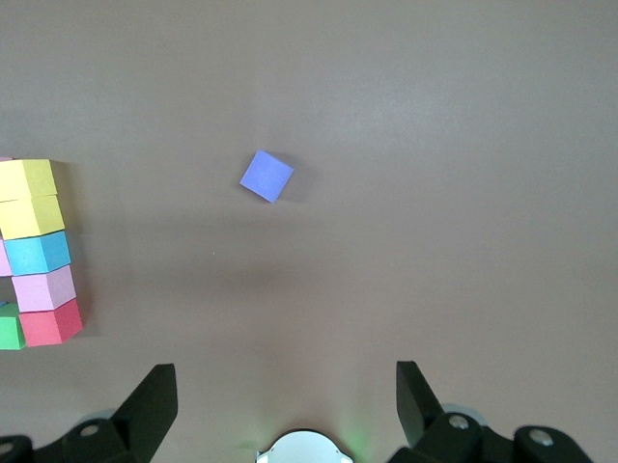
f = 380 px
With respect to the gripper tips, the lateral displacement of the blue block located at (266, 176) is 5 centimeters left.
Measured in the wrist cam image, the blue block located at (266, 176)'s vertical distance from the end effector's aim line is 10 centimeters up.
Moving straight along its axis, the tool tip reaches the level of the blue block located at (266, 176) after 42 centimeters.
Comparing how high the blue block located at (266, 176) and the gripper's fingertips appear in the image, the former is higher.
